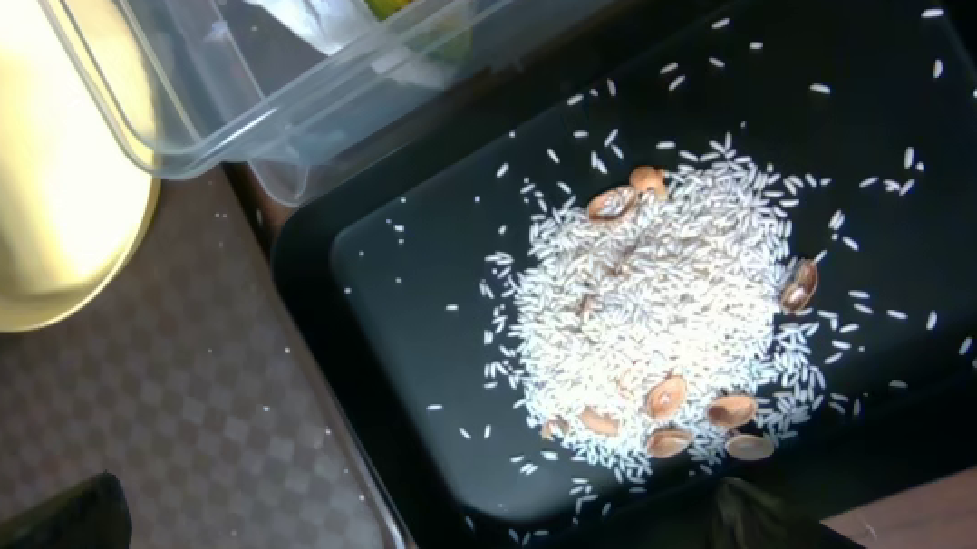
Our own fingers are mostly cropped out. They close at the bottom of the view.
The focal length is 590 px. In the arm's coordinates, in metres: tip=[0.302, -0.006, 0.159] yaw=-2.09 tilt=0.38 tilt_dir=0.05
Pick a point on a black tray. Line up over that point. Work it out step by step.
Black tray: at (852, 42)
Where the gripper would land: (493, 353)
Error right in the picture: about 0.129 m
Error up in the picture: about 0.121 m
Picture right, in the arm's axes = (cos(yaw), sin(yaw)) = (cos(-2.09), sin(-2.09)) = (-0.496, -0.868)
Picture up, in the arm's axes = (-sin(yaw), cos(yaw)) = (0.868, -0.496)
Move = error right * picture right + error up * picture up = 0.129 * (-0.496, -0.868) + 0.121 * (0.868, -0.496) = (0.041, -0.172) m
New position = tip + move = (0.302, -0.006) + (0.041, -0.172) = (0.343, -0.178) m
Distance to move = sqrt(0.041^2 + (-0.172)^2) = 0.177 m
Lined up before moving (within 0.02 m)? 0.177 >= 0.02, so no
